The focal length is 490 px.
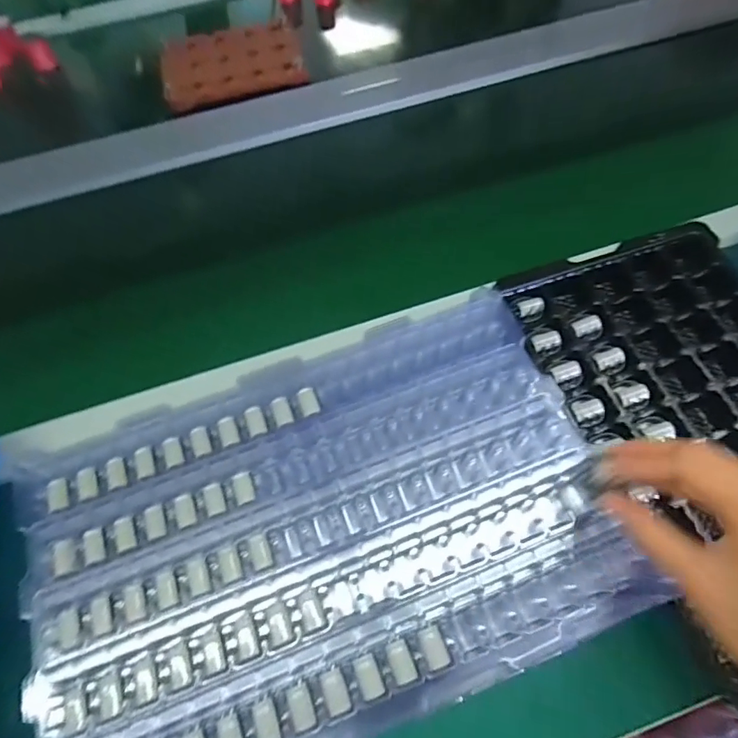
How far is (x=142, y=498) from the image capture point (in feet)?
1.065

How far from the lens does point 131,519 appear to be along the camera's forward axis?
1.045 feet

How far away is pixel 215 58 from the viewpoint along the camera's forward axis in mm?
666

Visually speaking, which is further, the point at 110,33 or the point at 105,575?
the point at 110,33

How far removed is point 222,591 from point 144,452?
11.0cm

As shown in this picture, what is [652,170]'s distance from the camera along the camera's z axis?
704mm

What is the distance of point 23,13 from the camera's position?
28.48 inches

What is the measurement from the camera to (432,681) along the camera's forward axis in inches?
10.63

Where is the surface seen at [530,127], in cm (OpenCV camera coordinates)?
(38.4, -57.5, 116.3)

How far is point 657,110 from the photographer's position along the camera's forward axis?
105.5cm

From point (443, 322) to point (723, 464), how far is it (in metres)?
0.200

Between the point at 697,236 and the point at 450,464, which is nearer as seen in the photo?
the point at 450,464

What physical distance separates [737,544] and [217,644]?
0.275 meters

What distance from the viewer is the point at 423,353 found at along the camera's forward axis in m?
0.368

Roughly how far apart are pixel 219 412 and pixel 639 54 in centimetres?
117.8

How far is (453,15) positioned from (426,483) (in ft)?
3.819

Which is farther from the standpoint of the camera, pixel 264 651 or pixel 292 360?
pixel 292 360

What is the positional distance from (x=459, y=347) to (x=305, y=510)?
0.533 feet

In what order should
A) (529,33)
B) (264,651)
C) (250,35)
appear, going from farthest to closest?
1. (529,33)
2. (250,35)
3. (264,651)

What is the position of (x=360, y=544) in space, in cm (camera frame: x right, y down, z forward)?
(-0.6, 11.2, 30.9)

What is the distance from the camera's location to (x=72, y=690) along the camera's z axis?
27.5 centimetres

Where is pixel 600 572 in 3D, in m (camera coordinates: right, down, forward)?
(0.139, 0.122, 0.292)

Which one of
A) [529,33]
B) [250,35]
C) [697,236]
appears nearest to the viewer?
[697,236]
